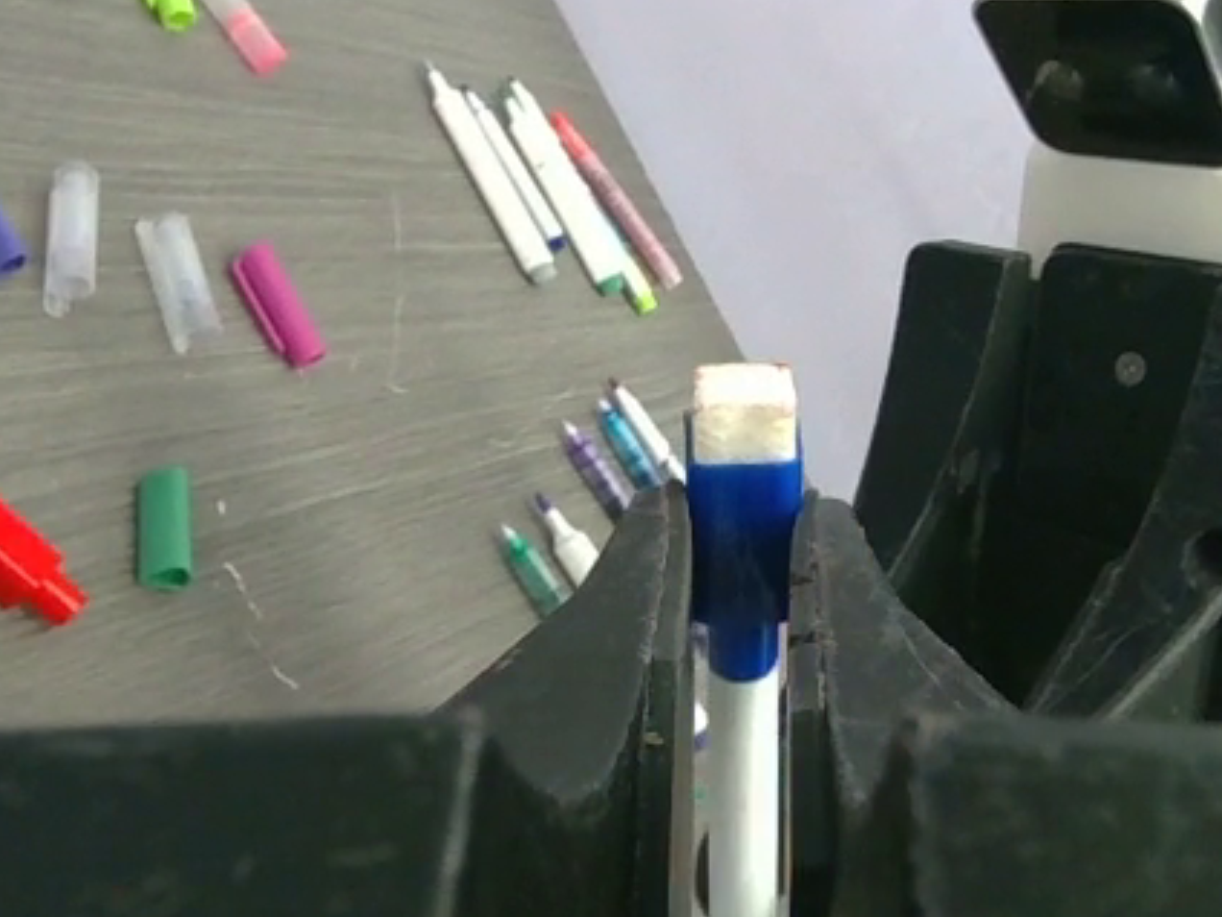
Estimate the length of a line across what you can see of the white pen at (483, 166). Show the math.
Actual span ~ 11.0 cm
Edges: (428, 64), (546, 282)
Apparent span = sqrt((546 - 428)**2 + (282 - 64)**2) = 248 px
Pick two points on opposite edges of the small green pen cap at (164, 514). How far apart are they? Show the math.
Actual span ~ 3.2 cm
Edges: (164, 468), (164, 589)
Apparent span = 589 - 468 = 121 px
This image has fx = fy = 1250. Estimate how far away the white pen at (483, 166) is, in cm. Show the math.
Depth = focal length * actual span / apparent span = 1250 * 11.0 / 248 = 55.4 cm
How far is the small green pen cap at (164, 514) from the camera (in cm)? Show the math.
Depth = focal length * actual span / apparent span = 1250 * 3.2 / 121 = 33.1 cm
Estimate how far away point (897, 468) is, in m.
0.220
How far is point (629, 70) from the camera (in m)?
0.721
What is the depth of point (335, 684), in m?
0.347
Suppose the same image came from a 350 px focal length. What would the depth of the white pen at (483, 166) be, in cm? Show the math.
Depth = focal length * actual span / apparent span = 350 * 11.0 / 248 = 15.5 cm
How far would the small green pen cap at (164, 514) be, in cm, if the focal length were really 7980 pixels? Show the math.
Depth = focal length * actual span / apparent span = 7980 * 3.2 / 121 = 211.0 cm
